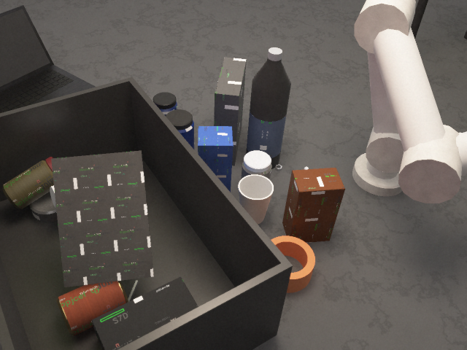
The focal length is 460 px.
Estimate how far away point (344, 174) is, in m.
1.178
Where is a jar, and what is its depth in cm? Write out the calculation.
Location: (30, 184)
Opposite edges: (25, 170), (41, 196)
Size in pixels = sqrt((41 - 25)^2 + (196 - 170)^2) = 31 px
True size ≈ 6.2 cm
Depth = focal length * true size / size in pixels = 460 * 6.2 / 31 = 92.0 cm
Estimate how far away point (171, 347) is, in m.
0.649
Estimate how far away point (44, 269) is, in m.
0.932
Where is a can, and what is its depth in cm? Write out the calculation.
Location: (90, 304)
Opposite edges: (85, 285), (99, 316)
Size in pixels = sqrt((99 - 85)^2 + (316 - 285)^2) = 34 px
True size ≈ 5.9 cm
Depth = focal length * true size / size in pixels = 460 * 5.9 / 34 = 79.8 cm
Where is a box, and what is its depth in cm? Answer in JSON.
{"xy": [230, 98], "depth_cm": 104.2}
